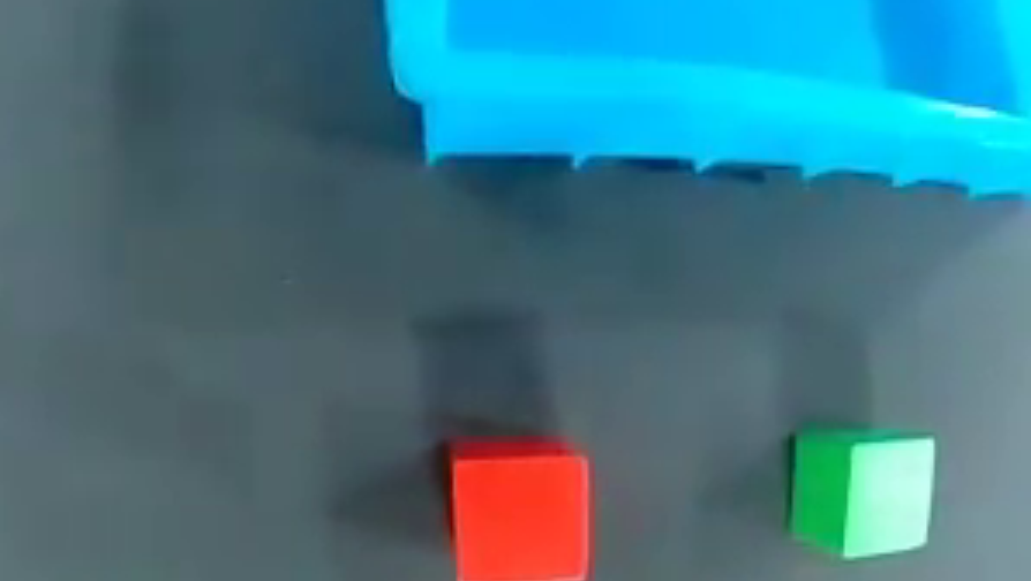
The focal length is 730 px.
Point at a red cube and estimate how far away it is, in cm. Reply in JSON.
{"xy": [524, 513], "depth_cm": 15.5}
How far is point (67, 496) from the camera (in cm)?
17.9
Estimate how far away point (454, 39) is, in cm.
17.7
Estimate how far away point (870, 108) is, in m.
0.114
